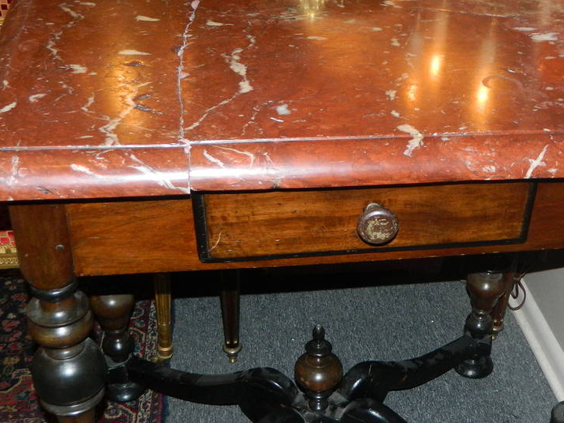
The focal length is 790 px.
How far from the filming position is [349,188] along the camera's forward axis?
88 cm

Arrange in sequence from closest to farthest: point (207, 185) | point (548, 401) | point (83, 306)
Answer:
point (207, 185), point (83, 306), point (548, 401)

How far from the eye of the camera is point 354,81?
0.95m

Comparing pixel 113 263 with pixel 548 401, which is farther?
pixel 548 401

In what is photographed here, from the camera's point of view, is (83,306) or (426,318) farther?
(426,318)

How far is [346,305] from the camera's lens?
1.93 metres

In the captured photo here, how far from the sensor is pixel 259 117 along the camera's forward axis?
34.2 inches

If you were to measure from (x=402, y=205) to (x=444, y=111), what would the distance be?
0.12 meters

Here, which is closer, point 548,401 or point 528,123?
point 528,123

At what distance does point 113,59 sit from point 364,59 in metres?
0.31

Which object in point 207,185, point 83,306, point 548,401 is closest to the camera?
point 207,185

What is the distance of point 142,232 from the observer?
89 centimetres

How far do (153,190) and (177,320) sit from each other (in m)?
1.13

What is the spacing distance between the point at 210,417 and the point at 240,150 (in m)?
0.93

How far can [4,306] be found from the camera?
196 centimetres

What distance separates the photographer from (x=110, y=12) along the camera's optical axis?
1.15m

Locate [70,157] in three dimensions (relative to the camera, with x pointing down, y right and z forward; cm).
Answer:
(-5, -21, 80)

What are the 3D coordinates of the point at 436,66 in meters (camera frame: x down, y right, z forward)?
(-0.18, 0.19, 0.99)

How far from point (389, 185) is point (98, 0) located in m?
0.58

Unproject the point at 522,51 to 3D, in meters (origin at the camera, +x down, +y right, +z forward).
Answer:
(-0.22, 0.32, 1.04)

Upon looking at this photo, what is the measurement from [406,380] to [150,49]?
0.81m

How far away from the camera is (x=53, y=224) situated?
87 centimetres

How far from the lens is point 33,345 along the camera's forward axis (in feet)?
5.91
